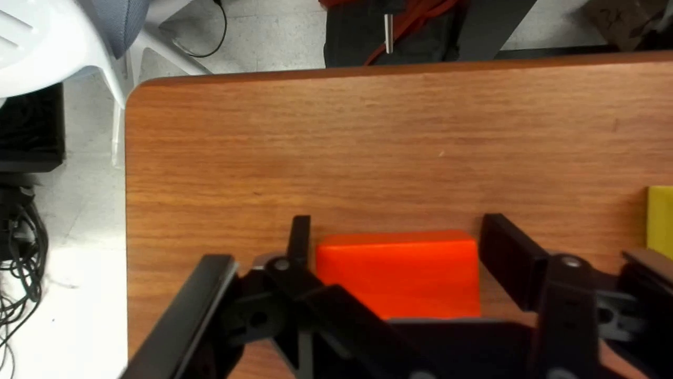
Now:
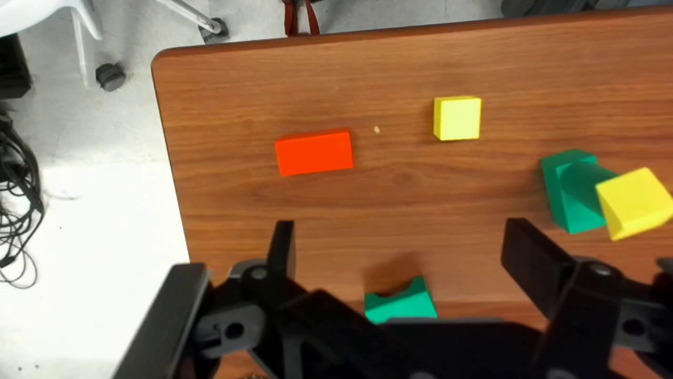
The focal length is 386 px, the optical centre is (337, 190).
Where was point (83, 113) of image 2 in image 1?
[107, 193]
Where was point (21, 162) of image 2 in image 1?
[32, 240]
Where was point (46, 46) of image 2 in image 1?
[88, 123]
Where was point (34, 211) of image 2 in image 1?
[30, 298]
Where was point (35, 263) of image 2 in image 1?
[15, 360]
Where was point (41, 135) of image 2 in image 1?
[59, 212]
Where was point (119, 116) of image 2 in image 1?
hidden
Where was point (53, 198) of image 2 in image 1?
[54, 284]
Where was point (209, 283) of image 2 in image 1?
on the gripper
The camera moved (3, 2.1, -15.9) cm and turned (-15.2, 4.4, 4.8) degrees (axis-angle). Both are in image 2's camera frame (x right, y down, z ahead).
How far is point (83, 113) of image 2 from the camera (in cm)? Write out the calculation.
Same point in image 1: (107, 193)
Lens distortion: small
Without the rotation = (107, 193) rotated by (15.2, -4.4, -4.8) degrees = (54, 108)
Shift in x = 54 - 83 = -29 px
Pixels from centre = 54 - 337 = -283 px
Depth = (focal length * move right - pixels from centre * move ahead) / shift = (386 * 3 - (-283) * (-15.9)) / (-29) = (1158 - 4499.7) / (-29) = -3341.7 / (-29) = 115.2 cm
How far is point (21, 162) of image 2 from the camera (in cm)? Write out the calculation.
Same point in image 1: (32, 240)
Lens distortion: small
Without the rotation = (32, 240) rotated by (15.2, -4.4, -4.8) degrees = (-15, 165)
Shift in x = -15 - 21 = -36 px
Pixels from centre = -15 - 337 = -352 px
Depth = (focal length * move right - pixels from centre * move ahead) / shift = (386 * 3 - (-352) * (-15.9)) / (-36) = (1158 - 5596.8) / (-36) = -4438.8 / (-36) = 123.3 cm
